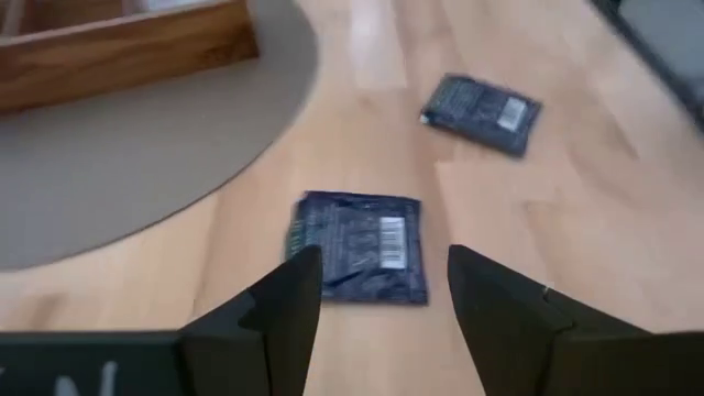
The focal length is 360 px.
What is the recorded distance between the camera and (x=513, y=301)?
0.228 ft

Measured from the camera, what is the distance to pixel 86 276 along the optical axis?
0.617 feet

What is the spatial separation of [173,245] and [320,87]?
0.159m

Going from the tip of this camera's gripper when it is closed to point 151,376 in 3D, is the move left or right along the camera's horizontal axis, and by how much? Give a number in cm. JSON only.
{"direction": "left", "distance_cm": 3.0}

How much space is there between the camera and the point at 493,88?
0.270 metres

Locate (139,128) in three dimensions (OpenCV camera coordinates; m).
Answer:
(-0.155, -0.052, 0.253)

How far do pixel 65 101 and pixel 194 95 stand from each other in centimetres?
9.7

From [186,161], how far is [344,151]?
105 mm

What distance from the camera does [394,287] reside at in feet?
0.585

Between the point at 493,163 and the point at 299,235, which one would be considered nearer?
the point at 299,235

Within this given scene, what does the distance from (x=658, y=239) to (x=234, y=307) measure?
236 millimetres

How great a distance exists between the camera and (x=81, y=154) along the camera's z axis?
9.42 inches

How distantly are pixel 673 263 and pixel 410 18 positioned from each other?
0.284 meters

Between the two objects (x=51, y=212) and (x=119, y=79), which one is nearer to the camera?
(x=51, y=212)

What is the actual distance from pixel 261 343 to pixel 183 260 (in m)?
0.158

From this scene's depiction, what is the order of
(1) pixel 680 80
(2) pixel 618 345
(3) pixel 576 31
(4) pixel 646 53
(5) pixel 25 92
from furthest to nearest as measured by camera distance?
(3) pixel 576 31, (4) pixel 646 53, (1) pixel 680 80, (5) pixel 25 92, (2) pixel 618 345

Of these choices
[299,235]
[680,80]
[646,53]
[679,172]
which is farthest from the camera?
[646,53]

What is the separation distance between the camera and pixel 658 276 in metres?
0.187

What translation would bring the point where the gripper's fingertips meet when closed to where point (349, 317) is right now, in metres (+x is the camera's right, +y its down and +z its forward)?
(-0.013, 0.038, 0.066)

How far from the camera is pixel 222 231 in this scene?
204mm

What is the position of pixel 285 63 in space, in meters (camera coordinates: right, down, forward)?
(-0.058, -0.116, 0.298)

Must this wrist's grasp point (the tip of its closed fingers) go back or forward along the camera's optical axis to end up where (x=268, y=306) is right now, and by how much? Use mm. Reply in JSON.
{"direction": "back", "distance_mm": 42}

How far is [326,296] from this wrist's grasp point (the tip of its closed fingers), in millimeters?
75

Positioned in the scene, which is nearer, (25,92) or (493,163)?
(493,163)

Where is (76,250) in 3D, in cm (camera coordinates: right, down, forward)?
(-15.6, 2.7, 19.7)

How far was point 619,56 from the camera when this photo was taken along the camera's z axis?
303mm

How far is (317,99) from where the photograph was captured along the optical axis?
27.1 cm
